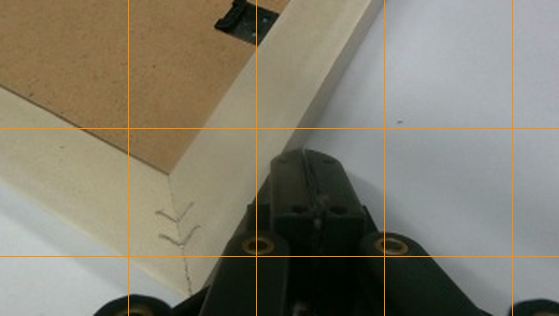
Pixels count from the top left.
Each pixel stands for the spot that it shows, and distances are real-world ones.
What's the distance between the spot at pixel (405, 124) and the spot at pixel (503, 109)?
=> They're about 3.2 centimeters apart.
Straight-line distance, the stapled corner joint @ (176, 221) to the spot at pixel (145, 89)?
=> 5.7 centimeters
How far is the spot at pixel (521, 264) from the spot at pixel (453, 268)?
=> It's about 1.8 centimeters.
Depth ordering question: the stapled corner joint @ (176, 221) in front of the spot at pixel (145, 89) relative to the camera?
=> yes
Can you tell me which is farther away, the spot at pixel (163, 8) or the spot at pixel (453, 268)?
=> The spot at pixel (163, 8).
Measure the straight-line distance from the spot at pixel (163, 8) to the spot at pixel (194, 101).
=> Estimated: 5.5 centimeters.
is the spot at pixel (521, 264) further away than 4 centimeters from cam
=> yes
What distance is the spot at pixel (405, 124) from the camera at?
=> It's about 12.6 centimeters away.
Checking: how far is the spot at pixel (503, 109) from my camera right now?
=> Around 12.7 centimeters.
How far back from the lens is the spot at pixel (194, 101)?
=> The camera is 13.1 centimeters from the spot at pixel (194, 101).
